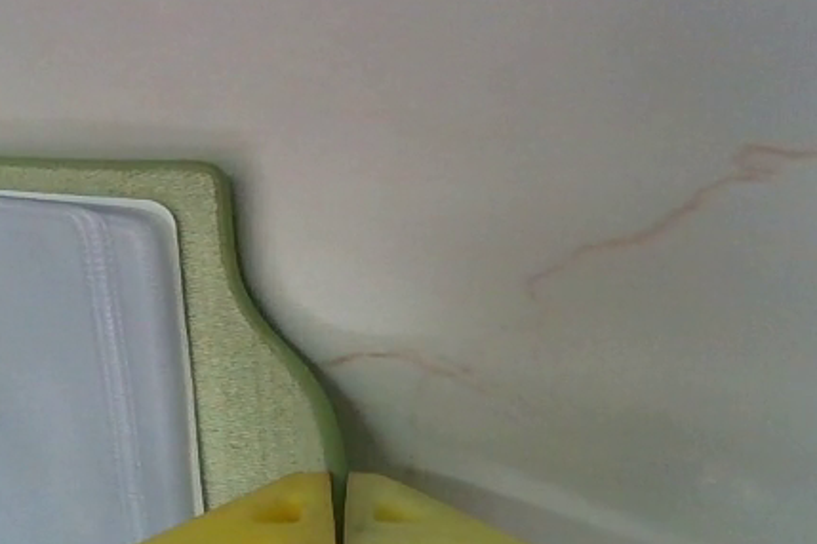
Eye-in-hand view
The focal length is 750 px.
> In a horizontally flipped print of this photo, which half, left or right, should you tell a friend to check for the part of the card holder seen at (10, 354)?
right
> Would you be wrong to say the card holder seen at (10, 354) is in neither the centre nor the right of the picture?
no
